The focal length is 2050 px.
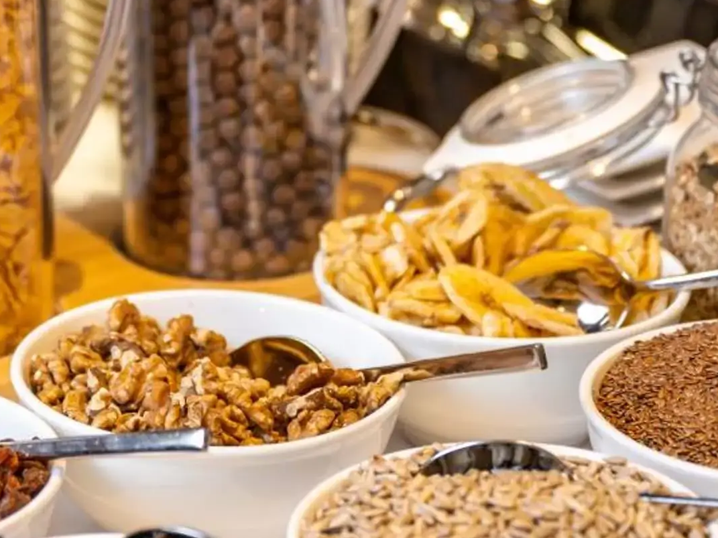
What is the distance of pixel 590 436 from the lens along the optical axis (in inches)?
36.8

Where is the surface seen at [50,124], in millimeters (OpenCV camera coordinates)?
(-173, -81, 1141)

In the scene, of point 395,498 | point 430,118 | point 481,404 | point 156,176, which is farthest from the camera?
point 430,118

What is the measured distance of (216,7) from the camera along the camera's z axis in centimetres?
114

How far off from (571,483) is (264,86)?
41cm

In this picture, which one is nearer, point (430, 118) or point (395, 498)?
point (395, 498)

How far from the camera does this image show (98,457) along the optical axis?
2.80ft

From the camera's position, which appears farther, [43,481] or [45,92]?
[45,92]

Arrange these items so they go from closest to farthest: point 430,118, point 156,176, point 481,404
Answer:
point 481,404
point 156,176
point 430,118

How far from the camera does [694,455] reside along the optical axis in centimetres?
88

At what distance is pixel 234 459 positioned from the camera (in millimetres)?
854

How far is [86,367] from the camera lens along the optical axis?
0.93 meters

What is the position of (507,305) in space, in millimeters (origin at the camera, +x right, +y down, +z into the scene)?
(72, 18, 1015)

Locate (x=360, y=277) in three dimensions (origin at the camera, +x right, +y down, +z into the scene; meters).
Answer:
(0.00, 0.00, 1.03)

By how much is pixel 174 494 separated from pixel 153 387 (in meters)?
0.06

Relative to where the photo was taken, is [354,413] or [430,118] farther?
[430,118]

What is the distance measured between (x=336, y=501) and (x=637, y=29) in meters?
0.79

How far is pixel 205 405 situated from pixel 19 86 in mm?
253

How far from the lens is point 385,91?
148cm

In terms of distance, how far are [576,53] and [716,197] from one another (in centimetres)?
43

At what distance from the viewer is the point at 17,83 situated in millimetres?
1060

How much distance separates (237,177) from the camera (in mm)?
1180

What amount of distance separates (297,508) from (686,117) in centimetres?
52
